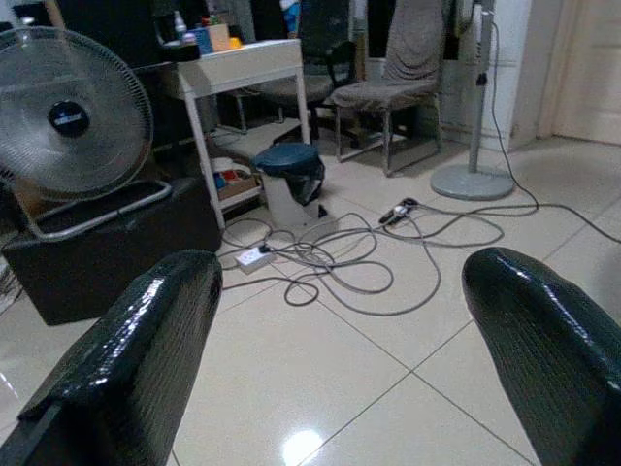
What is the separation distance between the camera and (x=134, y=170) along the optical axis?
1247 mm

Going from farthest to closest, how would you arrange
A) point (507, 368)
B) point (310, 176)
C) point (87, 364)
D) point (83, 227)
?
1. point (310, 176)
2. point (83, 227)
3. point (507, 368)
4. point (87, 364)

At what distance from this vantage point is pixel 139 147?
48.70 inches

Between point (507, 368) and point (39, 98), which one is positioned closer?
point (507, 368)

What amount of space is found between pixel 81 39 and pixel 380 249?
112.8cm

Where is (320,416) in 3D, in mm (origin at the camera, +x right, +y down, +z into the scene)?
(15, 422, 920)

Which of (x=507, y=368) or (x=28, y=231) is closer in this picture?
(x=507, y=368)

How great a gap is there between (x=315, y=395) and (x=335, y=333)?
205 millimetres

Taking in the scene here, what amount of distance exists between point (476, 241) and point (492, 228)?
0.12 meters

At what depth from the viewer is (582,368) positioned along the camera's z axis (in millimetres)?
63

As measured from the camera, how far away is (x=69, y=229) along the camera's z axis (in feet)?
3.74

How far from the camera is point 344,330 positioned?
113.6 centimetres

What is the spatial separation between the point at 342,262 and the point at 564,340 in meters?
1.36

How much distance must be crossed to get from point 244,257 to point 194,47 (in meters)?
0.75

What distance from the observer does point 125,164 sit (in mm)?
1218

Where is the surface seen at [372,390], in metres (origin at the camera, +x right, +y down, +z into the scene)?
(0.139, 0.380, 0.962)

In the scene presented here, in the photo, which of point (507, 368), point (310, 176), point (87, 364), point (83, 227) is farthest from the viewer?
point (310, 176)

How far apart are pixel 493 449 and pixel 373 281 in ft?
1.96

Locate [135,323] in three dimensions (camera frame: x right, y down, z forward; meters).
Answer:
(-0.030, 0.015, 0.067)

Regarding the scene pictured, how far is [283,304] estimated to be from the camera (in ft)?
4.14

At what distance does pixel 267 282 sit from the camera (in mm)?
1370

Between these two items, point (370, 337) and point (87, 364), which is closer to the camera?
point (87, 364)

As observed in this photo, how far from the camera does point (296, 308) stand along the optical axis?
1.24m
